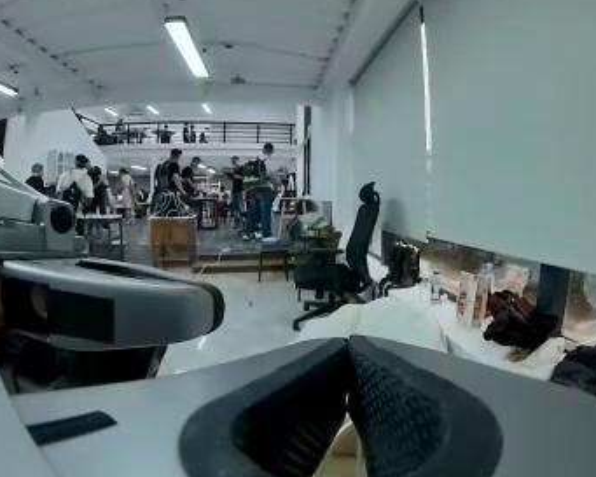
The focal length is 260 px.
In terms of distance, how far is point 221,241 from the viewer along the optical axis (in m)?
4.589

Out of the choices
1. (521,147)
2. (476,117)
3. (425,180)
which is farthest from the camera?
(425,180)

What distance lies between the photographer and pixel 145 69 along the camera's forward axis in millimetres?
3089

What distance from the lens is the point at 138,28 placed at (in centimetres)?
219.0

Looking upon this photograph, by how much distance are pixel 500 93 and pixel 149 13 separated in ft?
10.128

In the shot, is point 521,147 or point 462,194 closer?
point 521,147

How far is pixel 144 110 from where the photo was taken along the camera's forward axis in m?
4.361

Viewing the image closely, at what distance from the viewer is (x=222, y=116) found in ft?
14.447

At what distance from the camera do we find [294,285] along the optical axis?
3136 mm

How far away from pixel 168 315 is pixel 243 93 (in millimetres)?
4413

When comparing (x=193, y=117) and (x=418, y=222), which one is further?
(x=193, y=117)

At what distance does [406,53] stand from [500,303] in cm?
189.1

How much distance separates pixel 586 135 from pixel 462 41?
0.924 m

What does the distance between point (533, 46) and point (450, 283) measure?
4.632 feet

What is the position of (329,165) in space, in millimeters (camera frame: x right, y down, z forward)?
(431, -1048, 3645)

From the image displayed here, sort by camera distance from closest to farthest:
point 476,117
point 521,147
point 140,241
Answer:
point 521,147 → point 476,117 → point 140,241

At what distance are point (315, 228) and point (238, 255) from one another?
132.4cm

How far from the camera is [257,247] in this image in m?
3.943

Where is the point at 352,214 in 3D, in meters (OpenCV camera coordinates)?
(0.677, -0.305, 3.261)

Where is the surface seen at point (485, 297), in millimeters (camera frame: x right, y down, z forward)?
(894, 319, 1080)

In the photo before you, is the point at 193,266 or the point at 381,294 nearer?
the point at 381,294

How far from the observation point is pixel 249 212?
4.603 m

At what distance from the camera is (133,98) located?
3.637m
